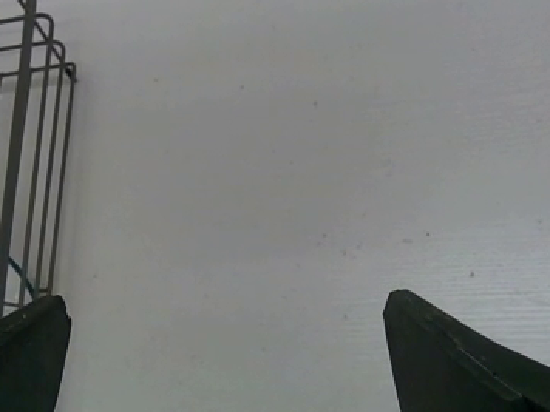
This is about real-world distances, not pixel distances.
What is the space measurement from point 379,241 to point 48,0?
37.5 centimetres

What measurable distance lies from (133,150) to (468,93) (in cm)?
25.6

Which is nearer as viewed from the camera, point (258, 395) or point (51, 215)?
point (258, 395)

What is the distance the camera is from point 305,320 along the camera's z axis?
16.27 inches

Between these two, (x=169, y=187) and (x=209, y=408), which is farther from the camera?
(x=169, y=187)

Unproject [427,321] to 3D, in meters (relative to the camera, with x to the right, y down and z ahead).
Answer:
(0.029, 0.022, 0.118)

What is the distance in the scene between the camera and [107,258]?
1.509 feet

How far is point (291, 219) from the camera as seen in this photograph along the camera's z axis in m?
0.44

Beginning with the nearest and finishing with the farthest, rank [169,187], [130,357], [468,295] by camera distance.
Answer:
[468,295] → [130,357] → [169,187]

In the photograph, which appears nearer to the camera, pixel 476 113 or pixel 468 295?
pixel 468 295

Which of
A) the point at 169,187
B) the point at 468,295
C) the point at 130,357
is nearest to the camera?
the point at 468,295

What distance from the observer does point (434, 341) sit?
0.361 ft

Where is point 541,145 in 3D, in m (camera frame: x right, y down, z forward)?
(0.178, -0.040, 0.416)

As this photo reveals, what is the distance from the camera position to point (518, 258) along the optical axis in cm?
39.6

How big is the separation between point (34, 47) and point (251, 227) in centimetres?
26.7

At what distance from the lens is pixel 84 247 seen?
0.47m

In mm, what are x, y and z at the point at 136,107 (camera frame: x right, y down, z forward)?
(-113, -80, 496)

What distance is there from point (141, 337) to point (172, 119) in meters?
0.17

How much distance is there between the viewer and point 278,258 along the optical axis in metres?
0.43

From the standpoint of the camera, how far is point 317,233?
43.0 cm

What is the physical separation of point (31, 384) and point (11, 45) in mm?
483

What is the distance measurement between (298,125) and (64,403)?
267mm

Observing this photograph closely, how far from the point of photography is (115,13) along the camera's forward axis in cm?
53.2
